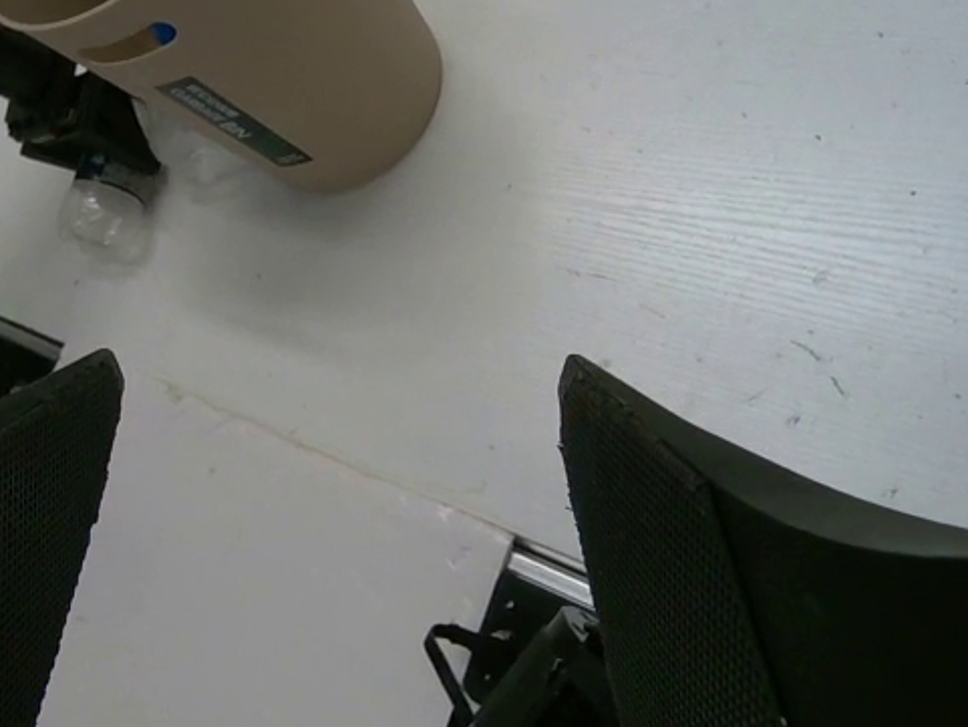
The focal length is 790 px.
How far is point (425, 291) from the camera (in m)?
0.515
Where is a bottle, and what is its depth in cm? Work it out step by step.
Location: (103, 214)
Opposite edges: (67, 195), (149, 227)
Size in the image = √((149 - 67)² + (227 - 195)²) = 88 px
Physical size ≈ 7.0 cm
Depth = focal length × physical size / size in the image = 790 × 7.0 / 88 = 62.8 cm
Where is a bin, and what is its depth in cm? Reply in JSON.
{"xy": [300, 61], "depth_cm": 43.2}
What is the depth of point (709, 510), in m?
0.081
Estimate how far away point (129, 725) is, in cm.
52.3
